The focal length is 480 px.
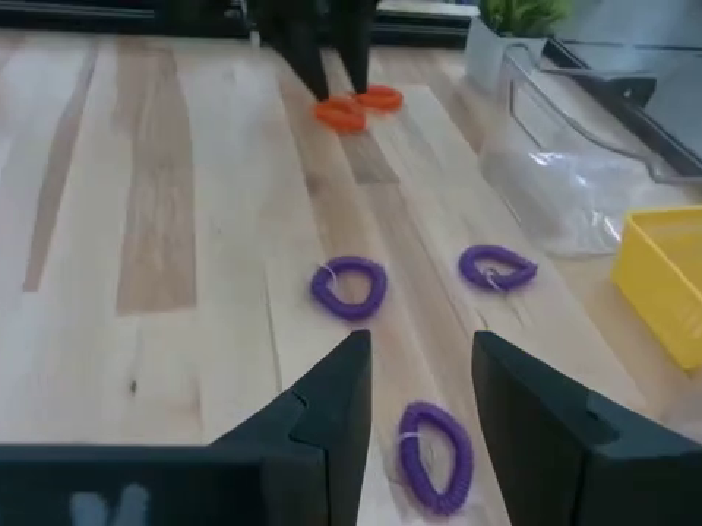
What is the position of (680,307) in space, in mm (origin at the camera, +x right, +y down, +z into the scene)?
(209, 28, 287)

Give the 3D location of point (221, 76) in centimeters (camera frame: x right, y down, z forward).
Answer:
(-13.3, -19.2, 49.8)

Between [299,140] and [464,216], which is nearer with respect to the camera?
[464,216]

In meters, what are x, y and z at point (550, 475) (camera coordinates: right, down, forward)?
(0.029, 0.031, 0.067)

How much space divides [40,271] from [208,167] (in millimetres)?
144

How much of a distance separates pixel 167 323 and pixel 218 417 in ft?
0.22

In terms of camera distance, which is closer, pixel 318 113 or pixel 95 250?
pixel 95 250

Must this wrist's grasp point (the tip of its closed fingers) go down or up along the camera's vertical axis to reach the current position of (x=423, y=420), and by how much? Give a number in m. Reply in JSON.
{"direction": "down", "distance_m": 0.066}

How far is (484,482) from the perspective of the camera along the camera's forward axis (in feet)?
0.78

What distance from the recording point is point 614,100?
1.852 ft

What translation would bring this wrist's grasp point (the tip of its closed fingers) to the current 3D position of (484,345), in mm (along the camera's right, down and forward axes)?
(11, -2, -12)

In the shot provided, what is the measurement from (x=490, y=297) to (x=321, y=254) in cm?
12.2

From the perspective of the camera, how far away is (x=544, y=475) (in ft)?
0.22

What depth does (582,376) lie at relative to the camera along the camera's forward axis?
288mm

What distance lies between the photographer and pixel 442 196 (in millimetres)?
401

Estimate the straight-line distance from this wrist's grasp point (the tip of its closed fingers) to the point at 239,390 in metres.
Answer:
0.17

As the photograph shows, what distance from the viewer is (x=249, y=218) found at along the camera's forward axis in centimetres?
35.3

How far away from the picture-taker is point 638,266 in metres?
0.32

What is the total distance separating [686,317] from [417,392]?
177mm

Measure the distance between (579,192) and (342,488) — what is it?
0.43 meters

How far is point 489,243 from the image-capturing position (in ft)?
1.20

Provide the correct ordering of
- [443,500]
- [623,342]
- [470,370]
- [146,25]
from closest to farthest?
[443,500] < [470,370] < [623,342] < [146,25]

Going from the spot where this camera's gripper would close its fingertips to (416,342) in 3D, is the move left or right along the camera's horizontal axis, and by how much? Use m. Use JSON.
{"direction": "right", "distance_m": 0.024}

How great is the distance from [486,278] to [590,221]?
5.53 inches

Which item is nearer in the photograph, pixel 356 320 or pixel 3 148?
pixel 356 320

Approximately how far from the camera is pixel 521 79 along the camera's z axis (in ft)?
1.15

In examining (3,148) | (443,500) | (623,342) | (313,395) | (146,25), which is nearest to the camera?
(313,395)
